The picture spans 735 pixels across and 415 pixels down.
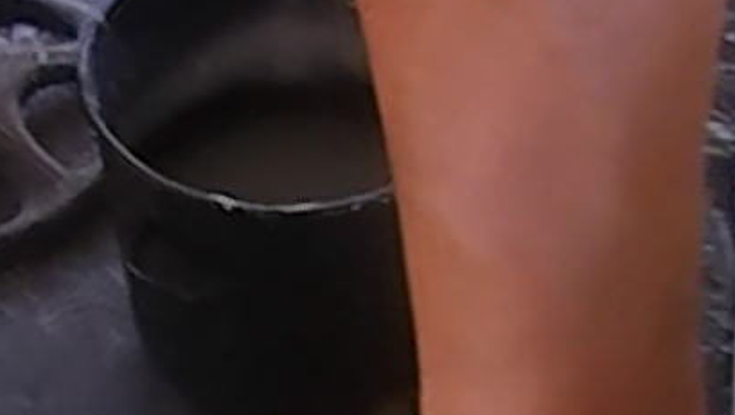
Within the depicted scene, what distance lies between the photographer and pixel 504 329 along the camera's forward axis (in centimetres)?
22.7

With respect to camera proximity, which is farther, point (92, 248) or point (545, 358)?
point (92, 248)

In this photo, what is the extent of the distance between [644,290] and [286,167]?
1.10 meters

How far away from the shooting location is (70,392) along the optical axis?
3.947 ft

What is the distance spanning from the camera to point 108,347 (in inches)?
48.91

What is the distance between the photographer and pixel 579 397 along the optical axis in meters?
0.23

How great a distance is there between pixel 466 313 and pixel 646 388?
0.120ft

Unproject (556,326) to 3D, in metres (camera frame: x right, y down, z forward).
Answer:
(0.035, 0.022, 0.221)

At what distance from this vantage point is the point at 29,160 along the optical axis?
1.36m

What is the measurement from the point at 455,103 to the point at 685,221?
47mm

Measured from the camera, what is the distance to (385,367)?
938 millimetres

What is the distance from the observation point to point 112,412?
118.8 centimetres

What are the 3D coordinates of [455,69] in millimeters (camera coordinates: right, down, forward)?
(15, -24, 208)

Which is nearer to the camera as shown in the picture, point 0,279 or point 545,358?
point 545,358

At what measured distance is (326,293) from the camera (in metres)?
0.94

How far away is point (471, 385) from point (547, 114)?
61 millimetres

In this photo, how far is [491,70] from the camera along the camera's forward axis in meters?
0.20

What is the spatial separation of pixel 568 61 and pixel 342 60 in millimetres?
1051

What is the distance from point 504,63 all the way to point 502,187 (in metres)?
0.02

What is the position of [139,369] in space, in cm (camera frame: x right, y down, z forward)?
(-22.9, 16.2, 122.4)
